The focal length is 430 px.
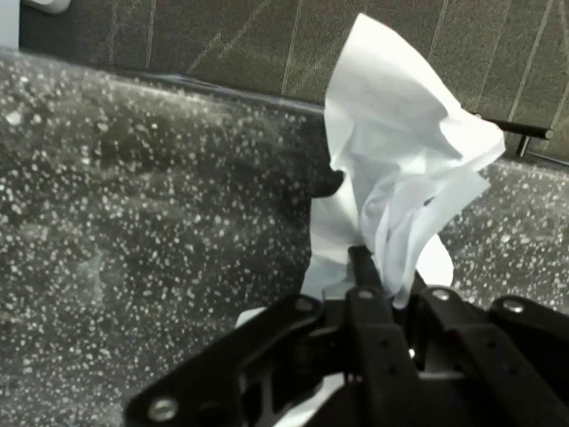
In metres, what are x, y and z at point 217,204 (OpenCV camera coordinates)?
(-0.028, -0.004, 0.183)

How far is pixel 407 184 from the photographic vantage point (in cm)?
14.5

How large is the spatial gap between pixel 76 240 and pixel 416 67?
15.1cm

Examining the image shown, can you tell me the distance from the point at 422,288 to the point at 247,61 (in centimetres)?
92.0

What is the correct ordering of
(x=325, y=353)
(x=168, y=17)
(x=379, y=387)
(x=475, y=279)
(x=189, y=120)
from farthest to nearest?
(x=168, y=17) → (x=475, y=279) → (x=189, y=120) → (x=325, y=353) → (x=379, y=387)

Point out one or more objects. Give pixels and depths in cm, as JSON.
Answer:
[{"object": "crumpled white tissue", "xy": [393, 142], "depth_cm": 15.0}]

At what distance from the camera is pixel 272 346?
10.2cm

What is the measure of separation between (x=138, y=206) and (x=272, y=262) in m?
0.06

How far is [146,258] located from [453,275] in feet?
0.44

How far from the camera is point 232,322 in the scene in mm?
199

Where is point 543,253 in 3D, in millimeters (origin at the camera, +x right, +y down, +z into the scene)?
(115, 18, 189)

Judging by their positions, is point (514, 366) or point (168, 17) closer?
point (514, 366)

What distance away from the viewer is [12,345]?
20.3 cm

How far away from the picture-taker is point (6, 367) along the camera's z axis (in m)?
0.21

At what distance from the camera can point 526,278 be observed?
0.632 feet

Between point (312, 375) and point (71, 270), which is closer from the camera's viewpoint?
point (312, 375)

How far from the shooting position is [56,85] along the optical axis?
169 millimetres

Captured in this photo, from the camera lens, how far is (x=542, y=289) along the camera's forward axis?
19.4 cm
